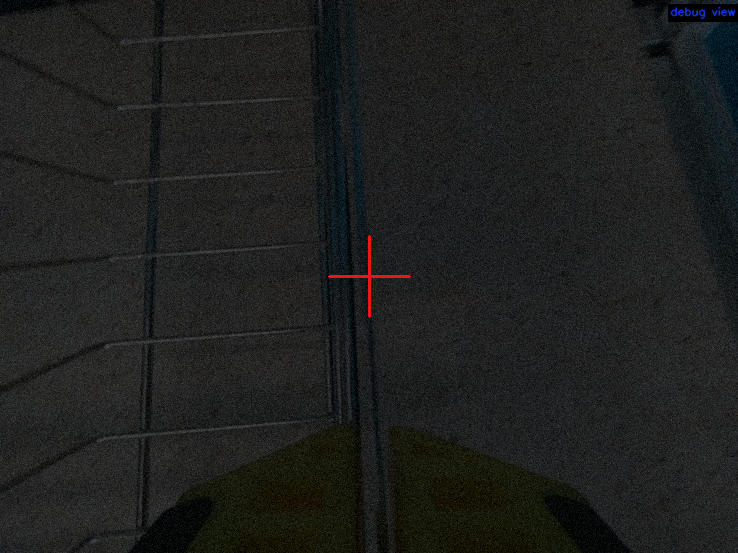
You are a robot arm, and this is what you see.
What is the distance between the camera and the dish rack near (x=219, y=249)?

approximately 18.8 centimetres

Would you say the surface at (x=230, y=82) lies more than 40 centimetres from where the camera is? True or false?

false

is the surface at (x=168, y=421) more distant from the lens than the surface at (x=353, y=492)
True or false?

true

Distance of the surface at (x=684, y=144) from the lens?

approximately 20.0 centimetres

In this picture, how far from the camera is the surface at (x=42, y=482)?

approximately 17.3 centimetres

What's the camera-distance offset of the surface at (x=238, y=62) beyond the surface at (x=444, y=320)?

approximately 3.0 centimetres

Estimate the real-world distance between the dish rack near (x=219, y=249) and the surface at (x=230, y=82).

approximately 8.0 centimetres

